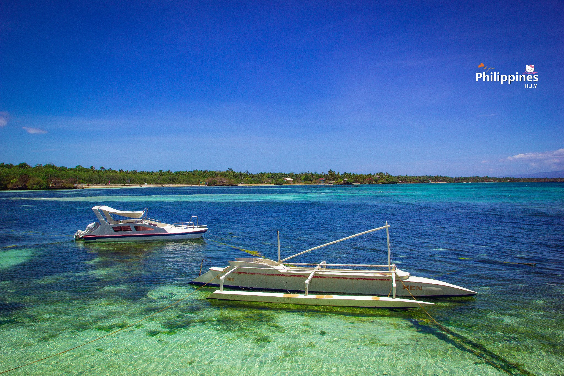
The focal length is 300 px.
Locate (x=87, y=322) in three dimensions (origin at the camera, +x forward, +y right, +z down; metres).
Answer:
(11.32, -7.43, 5.14)

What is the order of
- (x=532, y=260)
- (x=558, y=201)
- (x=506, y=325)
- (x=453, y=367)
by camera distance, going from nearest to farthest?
(x=453, y=367) → (x=506, y=325) → (x=532, y=260) → (x=558, y=201)

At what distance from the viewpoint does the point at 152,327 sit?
10.9 metres

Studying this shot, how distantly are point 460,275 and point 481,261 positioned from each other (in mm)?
4159

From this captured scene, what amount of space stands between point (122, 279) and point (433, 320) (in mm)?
15581

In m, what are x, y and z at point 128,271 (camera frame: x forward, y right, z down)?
(18.12, -9.40, 5.12)

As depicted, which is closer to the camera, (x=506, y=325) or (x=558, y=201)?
(x=506, y=325)

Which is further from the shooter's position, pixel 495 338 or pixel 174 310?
pixel 174 310

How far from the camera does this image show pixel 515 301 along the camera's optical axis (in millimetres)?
12891

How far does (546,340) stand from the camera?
962 cm

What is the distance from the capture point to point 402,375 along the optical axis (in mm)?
8117

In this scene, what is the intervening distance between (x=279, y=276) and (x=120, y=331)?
21.9 feet

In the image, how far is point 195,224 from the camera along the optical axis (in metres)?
38.7

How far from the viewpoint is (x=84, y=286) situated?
50.6ft

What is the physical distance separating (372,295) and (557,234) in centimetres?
2618

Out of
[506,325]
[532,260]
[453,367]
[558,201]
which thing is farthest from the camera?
[558,201]

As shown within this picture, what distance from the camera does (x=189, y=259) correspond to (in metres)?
21.0

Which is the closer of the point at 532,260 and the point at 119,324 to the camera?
the point at 119,324

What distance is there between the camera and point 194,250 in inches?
936

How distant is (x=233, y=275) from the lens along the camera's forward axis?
577 inches

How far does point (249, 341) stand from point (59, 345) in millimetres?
6287

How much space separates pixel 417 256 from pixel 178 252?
17819 millimetres

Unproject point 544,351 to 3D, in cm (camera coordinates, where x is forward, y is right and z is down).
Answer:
(907, 806, 502)
